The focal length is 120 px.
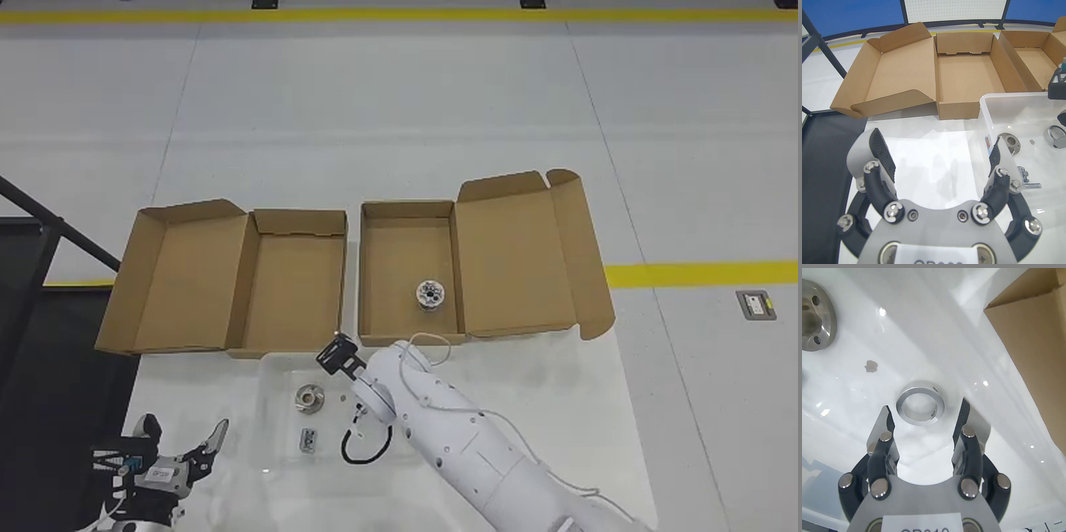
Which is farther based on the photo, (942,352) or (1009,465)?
(1009,465)

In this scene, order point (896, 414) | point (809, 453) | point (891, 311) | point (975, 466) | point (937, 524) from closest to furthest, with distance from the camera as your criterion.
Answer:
1. point (937, 524)
2. point (975, 466)
3. point (891, 311)
4. point (896, 414)
5. point (809, 453)

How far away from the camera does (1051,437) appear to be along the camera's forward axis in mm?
171

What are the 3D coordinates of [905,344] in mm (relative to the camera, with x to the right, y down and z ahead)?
(-27, -52, 112)

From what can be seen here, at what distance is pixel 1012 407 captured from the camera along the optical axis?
153 millimetres

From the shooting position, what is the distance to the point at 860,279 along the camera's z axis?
0.083 metres

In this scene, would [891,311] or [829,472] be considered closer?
[891,311]

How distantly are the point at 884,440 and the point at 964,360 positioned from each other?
0.103 meters

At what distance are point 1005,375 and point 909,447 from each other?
16.8 cm

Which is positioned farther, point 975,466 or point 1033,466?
point 1033,466

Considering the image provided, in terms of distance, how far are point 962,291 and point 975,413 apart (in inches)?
4.01

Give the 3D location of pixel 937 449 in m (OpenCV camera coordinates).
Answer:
(0.005, 0.081, 0.197)

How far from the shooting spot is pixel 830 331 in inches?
3.89

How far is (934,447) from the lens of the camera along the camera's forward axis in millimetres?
194

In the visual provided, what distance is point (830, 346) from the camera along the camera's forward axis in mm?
111

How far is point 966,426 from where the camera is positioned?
9.3 cm

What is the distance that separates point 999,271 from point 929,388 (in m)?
0.116

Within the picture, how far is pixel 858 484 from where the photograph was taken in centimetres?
7.0

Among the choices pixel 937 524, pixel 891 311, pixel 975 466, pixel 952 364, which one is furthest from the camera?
pixel 952 364

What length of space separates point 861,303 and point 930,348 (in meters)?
0.069

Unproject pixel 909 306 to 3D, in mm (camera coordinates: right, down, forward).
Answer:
(-20, -78, 96)

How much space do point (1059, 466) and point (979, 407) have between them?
0.235 meters

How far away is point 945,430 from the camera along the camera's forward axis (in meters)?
0.175
